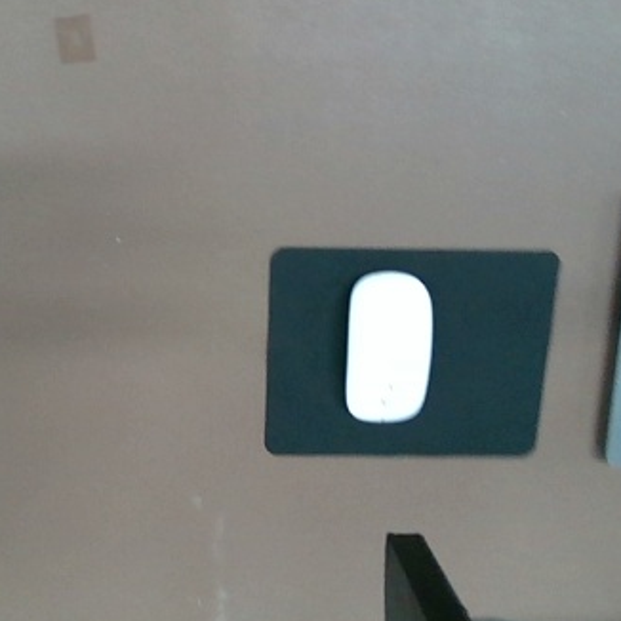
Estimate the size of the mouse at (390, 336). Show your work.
Real size ≈ 11.4 cm
Edges: (385, 421), (394, 270)
Size in pixels = √((394 − 385)² + (421 − 270)²) = 151 px
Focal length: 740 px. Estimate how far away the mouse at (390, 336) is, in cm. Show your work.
Depth = focal length × real size / size in pixels = 740 × 11.4 / 151 = 55.9 cm
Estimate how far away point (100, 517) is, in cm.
58.1
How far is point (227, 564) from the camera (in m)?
0.59
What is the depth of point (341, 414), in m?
0.56
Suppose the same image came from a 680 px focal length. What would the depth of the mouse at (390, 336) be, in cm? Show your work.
Depth = focal length × real size / size in pixels = 680 × 11.4 / 151 = 51.3 cm
